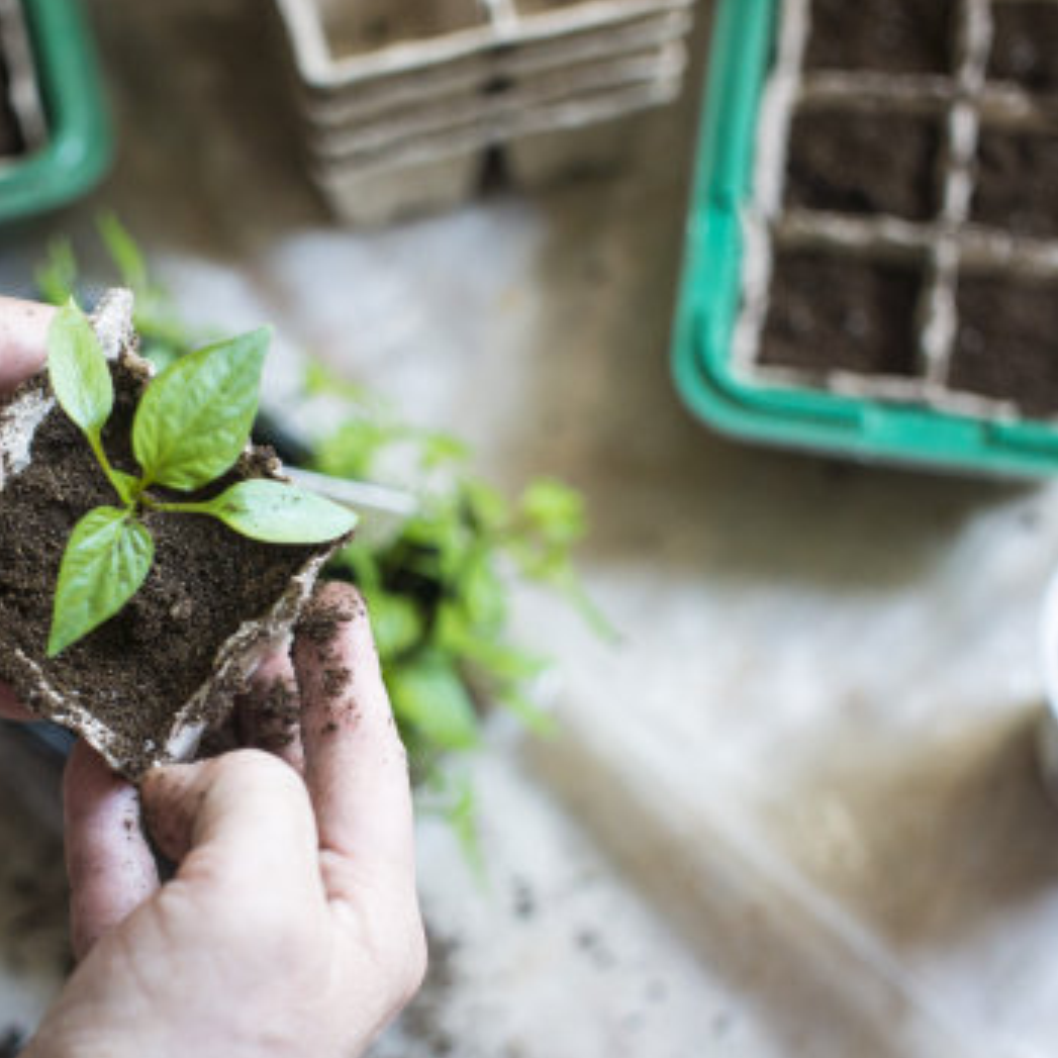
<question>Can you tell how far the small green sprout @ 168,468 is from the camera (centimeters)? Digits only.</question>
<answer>37.3</answer>
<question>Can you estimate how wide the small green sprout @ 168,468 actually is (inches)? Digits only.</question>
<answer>2.1</answer>
